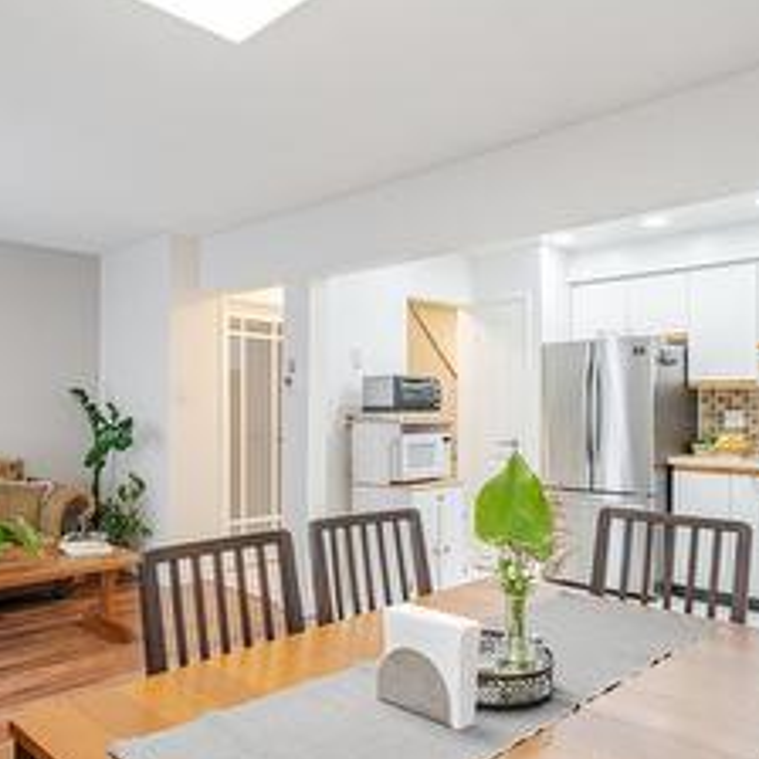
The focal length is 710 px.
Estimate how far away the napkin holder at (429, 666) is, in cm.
122.1
